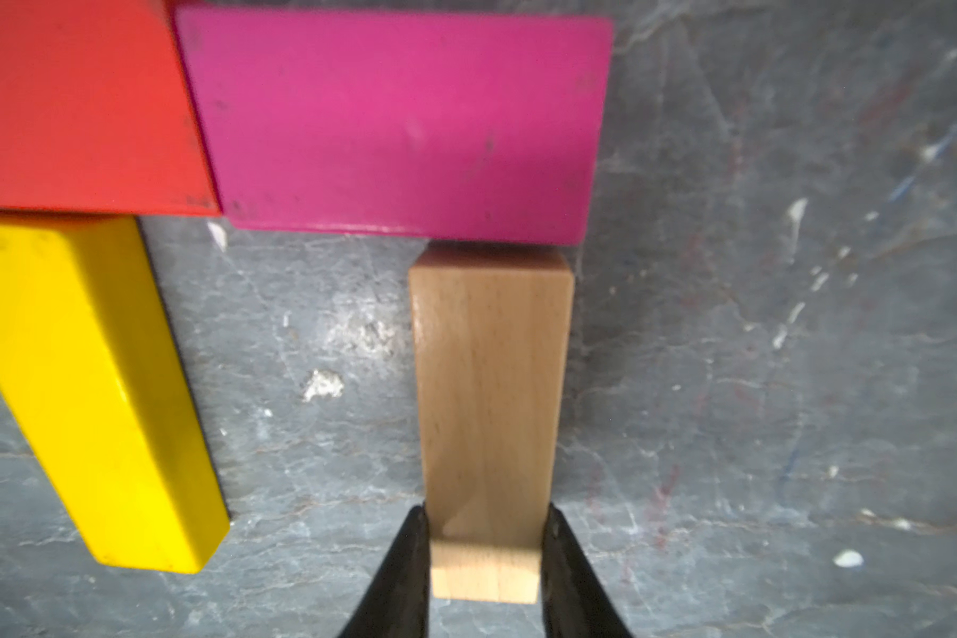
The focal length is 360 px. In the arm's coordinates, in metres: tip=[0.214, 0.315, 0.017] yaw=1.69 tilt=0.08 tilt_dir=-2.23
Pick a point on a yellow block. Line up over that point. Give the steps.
Yellow block: pixel (93, 386)
Spot straight below the gripper: (497, 523)
Offset right in the picture ~ -0.085 m
Offset up in the picture ~ 0.041 m
Picture right, in the arm's axes = (cos(yaw), sin(yaw)) = (cos(1.69), sin(1.69)) = (-0.119, 0.993)
Picture up, in the arm's axes = (-sin(yaw), cos(yaw)) = (-0.993, -0.119)
Move = offset right * picture right + offset up * picture up = -0.085 * (-0.119, 0.993) + 0.041 * (-0.993, -0.119) = (-0.031, -0.089) m
Target = tip + move = (0.214, 0.315) + (-0.031, -0.089) = (0.183, 0.226) m
Length of the move = sqrt((-0.031)**2 + (-0.089)**2) = 0.094 m
Lined up before the move (within 0.02 m)? 0.094 >= 0.02, so no
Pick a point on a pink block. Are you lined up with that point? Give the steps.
Pink block: pixel (384, 123)
Spot straight below the gripper: (497, 523)
Offset right in the picture ~ -0.017 m
Offset up in the picture ~ 0.088 m
Picture right, in the arm's axes = (cos(yaw), sin(yaw)) = (cos(1.69), sin(1.69)) = (-0.119, 0.993)
Picture up, in the arm's axes = (-sin(yaw), cos(yaw)) = (-0.993, -0.119)
Move = offset right * picture right + offset up * picture up = -0.017 * (-0.119, 0.993) + 0.088 * (-0.993, -0.119) = (-0.085, -0.027) m
Target = tip + move = (0.214, 0.315) + (-0.085, -0.027) = (0.129, 0.288) m
Length of the move = sqrt((-0.085)**2 + (-0.027)**2) = 0.089 m
Lined up (within 0.02 m)? 0.089 >= 0.02, so no
